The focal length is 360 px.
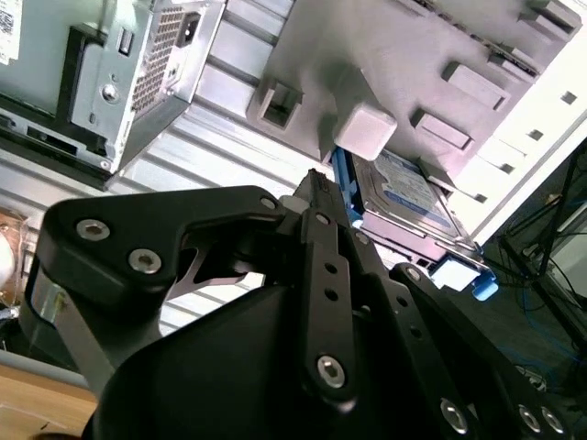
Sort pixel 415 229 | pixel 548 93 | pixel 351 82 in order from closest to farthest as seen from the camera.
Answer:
pixel 415 229 → pixel 351 82 → pixel 548 93

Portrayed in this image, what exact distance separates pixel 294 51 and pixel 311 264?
27.4 centimetres

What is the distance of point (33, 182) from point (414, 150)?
0.41 meters

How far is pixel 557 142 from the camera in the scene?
1.162ft

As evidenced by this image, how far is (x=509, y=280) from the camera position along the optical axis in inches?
56.88

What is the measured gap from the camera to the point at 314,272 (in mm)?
88

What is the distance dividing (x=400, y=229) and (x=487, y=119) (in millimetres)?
185

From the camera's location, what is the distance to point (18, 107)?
0.622ft

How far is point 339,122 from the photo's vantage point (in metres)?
0.22

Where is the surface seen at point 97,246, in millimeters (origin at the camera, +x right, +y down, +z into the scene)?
(-38, 6, 71)

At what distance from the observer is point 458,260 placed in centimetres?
23.9

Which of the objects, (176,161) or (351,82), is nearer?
(351,82)

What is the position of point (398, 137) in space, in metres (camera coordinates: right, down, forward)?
(0.102, -0.078, 0.350)

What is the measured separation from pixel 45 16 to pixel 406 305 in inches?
8.04

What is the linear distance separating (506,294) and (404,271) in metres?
1.67

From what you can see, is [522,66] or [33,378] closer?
[522,66]

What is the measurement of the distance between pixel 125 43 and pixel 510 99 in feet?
1.05

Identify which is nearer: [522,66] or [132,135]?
[132,135]

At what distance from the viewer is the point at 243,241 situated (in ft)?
0.36

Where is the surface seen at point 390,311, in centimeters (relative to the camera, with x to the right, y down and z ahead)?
(2.4, 2.3, 8.8)

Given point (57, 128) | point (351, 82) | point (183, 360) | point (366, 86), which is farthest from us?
point (351, 82)

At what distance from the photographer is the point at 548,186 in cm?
126.6

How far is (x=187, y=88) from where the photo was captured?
1.086ft
